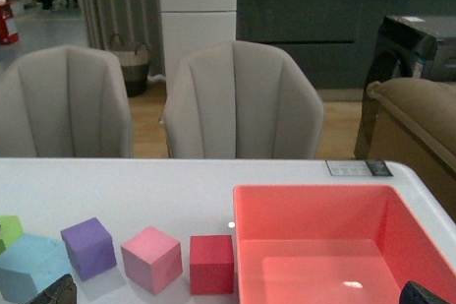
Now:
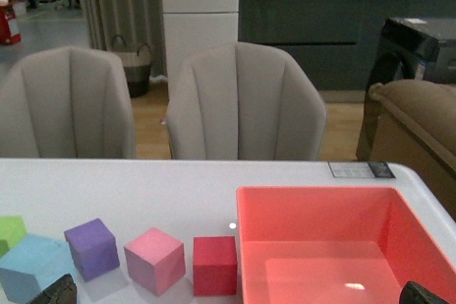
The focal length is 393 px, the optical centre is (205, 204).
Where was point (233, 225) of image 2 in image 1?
[232, 224]
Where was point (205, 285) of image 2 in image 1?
[202, 284]
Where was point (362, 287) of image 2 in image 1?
[359, 285]
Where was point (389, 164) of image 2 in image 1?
[387, 162]
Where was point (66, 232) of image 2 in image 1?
[62, 231]
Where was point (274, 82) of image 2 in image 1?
[272, 80]
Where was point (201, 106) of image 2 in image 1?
[199, 105]
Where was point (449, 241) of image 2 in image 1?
[447, 239]
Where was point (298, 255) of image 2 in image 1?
[295, 253]
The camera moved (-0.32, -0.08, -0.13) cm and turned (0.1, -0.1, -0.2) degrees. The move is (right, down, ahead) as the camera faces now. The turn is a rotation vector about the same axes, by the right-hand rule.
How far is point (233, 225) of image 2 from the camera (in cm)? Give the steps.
In image 1: (232, 224)
Lens distortion: small
Corrected for the turn = (232, 224) rotated by (-0.1, 0.1, 0.2) degrees = (233, 225)
Parallax in x = 233 - 233 = 0 px, too small to triangulate
Depth ~ 70.1 cm
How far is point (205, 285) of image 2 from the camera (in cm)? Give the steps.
In image 1: (202, 284)
Lens distortion: small
Corrected for the turn = (202, 284) rotated by (-0.1, 0.1, 0.2) degrees = (202, 285)
Parallax in x = 202 - 205 = -3 px, too small to triangulate
Depth ~ 55.0 cm
